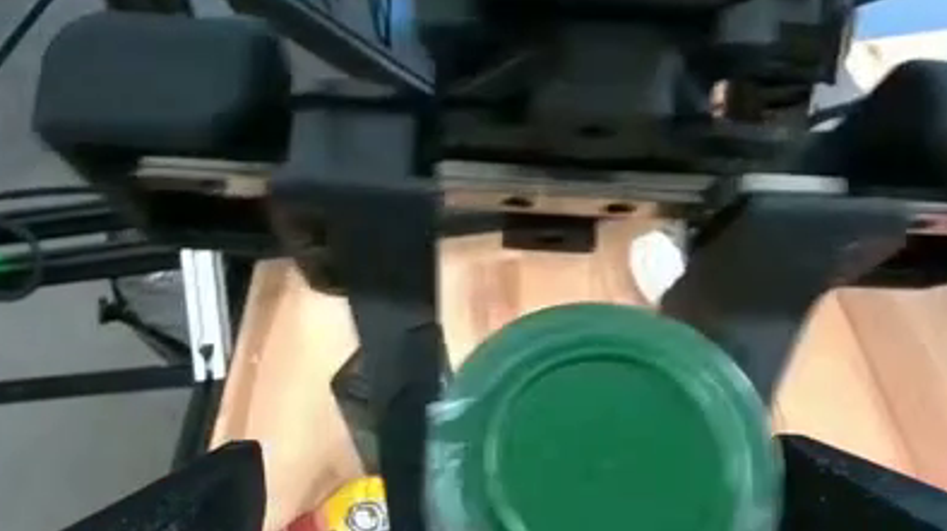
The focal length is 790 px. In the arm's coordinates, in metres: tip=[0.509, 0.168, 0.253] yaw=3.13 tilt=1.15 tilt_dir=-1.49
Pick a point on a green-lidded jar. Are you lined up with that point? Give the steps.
Green-lidded jar: pixel (604, 462)
Where the gripper would land if lowered vertically: (537, 481)
Offset right in the image ≈ 0.009 m
Offset up in the image ≈ -0.005 m (measured parallel to the ground, though from here the point appears above the landing spot)
Image right, in the arm's axes = (cos(yaw), sin(yaw)) = (cos(3.13), sin(3.13)) = (-1.000, 0.012)
Image up, in the arm's axes = (-sin(yaw), cos(yaw)) = (-0.012, -1.000)
Move = offset right × image right + offset up × image up = 0.009 × (-1.000, 0.012) + (-0.005) × (-0.012, -1.000) = (-0.009, 0.005) m
New position = tip + move = (0.509, 0.168) + (-0.009, 0.005) = (0.500, 0.173) m
Length of the move = √((-0.009)² + 0.005²) = 0.010 m
Lined up (within 0.02 m)? 0.010 < 0.02, so yes
